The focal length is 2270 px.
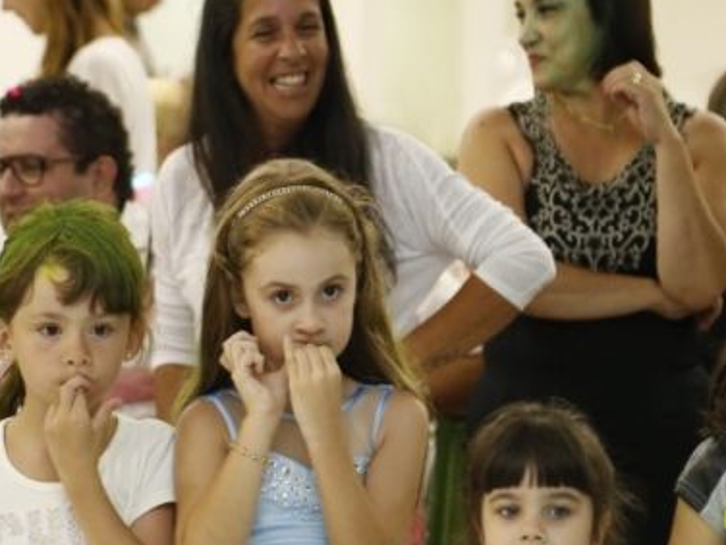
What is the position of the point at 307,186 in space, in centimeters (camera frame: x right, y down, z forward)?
(-7, -11, 300)

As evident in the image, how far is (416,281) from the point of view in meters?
3.65

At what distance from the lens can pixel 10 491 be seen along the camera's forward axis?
2.89 m

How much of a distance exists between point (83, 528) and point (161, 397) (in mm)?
639

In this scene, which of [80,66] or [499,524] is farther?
[80,66]

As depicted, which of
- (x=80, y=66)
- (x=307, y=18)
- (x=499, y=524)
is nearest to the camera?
(x=499, y=524)

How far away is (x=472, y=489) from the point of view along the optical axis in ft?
9.34

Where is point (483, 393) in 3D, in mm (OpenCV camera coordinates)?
(201, 201, 3794)

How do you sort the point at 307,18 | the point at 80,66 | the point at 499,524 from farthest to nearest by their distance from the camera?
the point at 80,66 → the point at 307,18 → the point at 499,524

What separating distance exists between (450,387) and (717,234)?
632 mm

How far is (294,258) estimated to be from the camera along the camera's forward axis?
9.53 ft

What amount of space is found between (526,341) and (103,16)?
2065 millimetres

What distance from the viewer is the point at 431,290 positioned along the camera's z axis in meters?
3.70

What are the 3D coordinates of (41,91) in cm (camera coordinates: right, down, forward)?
(-54, -30, 380)

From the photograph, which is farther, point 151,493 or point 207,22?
point 207,22

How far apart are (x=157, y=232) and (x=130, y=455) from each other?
0.66 meters

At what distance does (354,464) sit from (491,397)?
2.91ft

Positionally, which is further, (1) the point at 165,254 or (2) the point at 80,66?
(2) the point at 80,66

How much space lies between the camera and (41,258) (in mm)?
2902

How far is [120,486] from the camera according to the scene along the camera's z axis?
2.92 metres

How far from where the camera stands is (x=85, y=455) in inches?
110

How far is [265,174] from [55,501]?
523 mm

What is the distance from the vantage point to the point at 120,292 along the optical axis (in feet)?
9.55
